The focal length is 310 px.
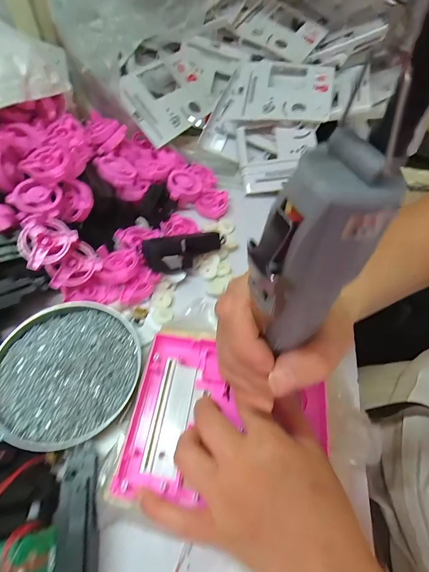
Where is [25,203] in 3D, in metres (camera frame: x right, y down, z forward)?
(-0.207, -0.091, 0.341)

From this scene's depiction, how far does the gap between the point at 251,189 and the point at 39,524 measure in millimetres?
443

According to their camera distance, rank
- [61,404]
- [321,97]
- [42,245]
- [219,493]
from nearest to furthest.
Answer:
[219,493] → [61,404] → [42,245] → [321,97]

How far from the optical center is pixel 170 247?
0.371 metres

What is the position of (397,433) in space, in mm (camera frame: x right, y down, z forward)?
(209, 168, 356)

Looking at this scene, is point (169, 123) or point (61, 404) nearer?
point (61, 404)

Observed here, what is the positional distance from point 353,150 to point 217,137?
0.463m

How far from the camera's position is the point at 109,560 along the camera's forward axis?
0.789 feet

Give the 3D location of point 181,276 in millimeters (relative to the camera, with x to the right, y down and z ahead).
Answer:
(-40, -11, 378)

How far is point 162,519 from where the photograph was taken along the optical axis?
0.202m

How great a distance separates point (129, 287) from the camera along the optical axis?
35.8 centimetres

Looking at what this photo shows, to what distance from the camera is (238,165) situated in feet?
1.635

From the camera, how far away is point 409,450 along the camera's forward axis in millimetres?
327

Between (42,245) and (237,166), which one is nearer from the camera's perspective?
(42,245)

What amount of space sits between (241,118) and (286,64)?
125 mm

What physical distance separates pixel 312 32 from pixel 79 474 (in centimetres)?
68.7

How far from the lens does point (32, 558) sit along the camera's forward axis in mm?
209

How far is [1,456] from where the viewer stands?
249 millimetres

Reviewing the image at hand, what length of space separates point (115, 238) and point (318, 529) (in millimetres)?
347

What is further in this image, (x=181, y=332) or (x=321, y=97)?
(x=321, y=97)

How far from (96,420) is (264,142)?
44.1 centimetres

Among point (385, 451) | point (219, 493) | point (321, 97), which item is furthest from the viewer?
point (321, 97)

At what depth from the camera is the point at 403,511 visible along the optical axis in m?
0.313
